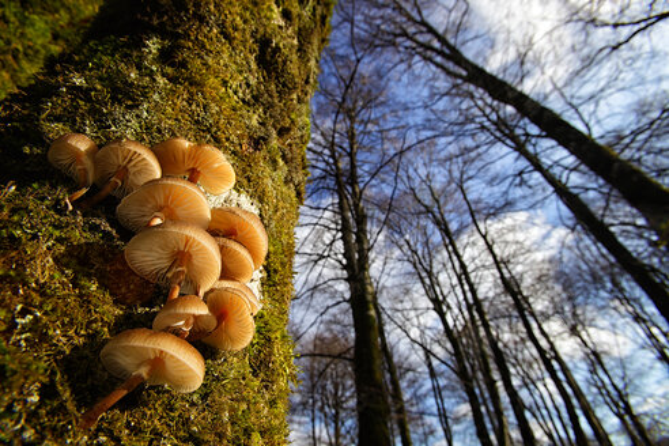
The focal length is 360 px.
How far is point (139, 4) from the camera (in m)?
0.248
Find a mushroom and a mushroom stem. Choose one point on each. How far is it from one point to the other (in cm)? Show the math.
Mushroom: at (147, 366), depth ≈ 14.8 cm
Mushroom stem: at (118, 393), depth ≈ 13.6 cm
Gap in the image plane ≈ 0.7 cm
Depth gap = 14.8 − 13.6 = 1.2 cm
Total distance = √(gap in the image plane² + depth gap²) = √(0.7² + 1.2²) = 1.4 cm
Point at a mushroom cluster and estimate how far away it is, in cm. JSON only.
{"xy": [173, 256], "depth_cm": 19.5}
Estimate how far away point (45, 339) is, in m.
0.132
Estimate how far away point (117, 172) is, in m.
0.186
